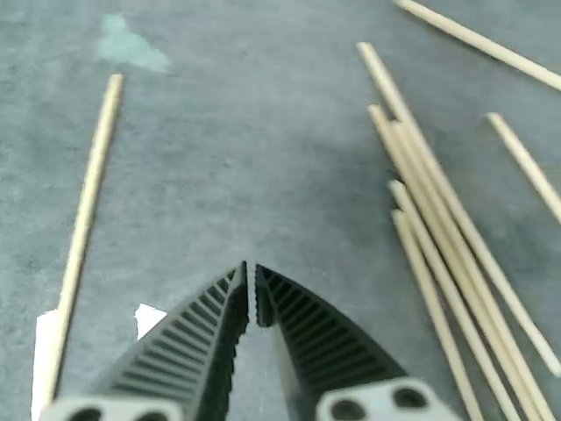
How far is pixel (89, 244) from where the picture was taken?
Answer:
~8.0 inches.
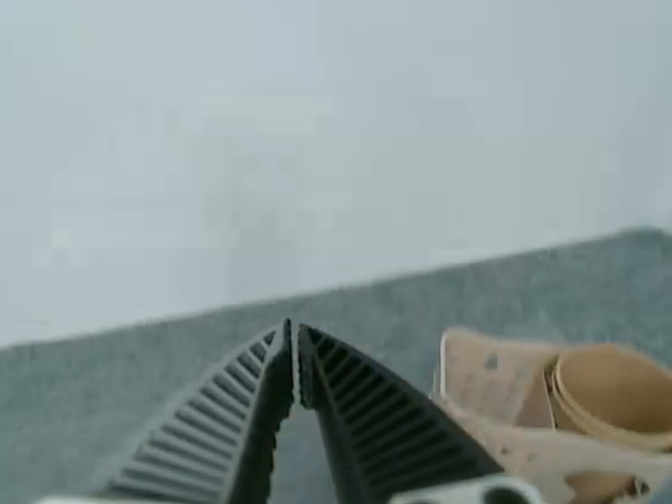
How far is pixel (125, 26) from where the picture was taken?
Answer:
~14.8 inches.
